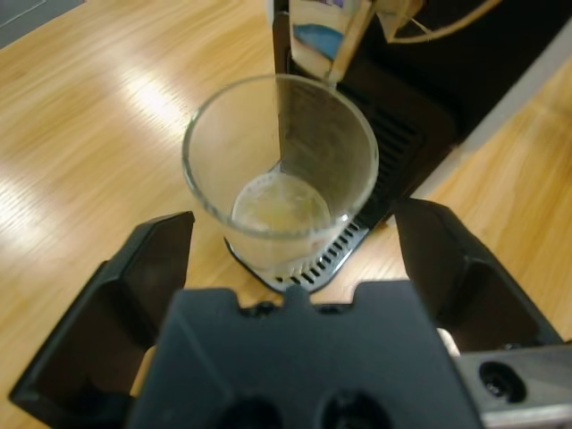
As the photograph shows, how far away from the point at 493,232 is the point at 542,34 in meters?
0.188

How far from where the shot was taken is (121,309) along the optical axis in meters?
0.076

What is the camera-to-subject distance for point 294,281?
0.165 meters

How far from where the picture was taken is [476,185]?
0.227m

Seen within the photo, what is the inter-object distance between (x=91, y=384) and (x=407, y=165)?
131mm

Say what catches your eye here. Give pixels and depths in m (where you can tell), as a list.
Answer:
- glass [281,171]
- black ribbed drip grid [390,154]: 0.119 m

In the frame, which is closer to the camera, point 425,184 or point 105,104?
point 425,184

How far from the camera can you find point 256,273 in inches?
6.60

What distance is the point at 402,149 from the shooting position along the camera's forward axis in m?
0.112

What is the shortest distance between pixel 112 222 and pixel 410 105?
20.8 centimetres

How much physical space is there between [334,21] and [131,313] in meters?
0.112

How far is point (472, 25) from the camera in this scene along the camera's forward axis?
2.70 inches

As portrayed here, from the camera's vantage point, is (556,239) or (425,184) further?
(556,239)

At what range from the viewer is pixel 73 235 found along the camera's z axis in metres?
0.192

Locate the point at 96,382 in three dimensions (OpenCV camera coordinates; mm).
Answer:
(-48, 37, 64)

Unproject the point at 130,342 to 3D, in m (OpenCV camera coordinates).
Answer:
(-0.048, 0.033, 0.078)

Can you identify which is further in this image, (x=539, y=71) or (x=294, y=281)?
(x=294, y=281)

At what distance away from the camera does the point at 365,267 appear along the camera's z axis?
196mm
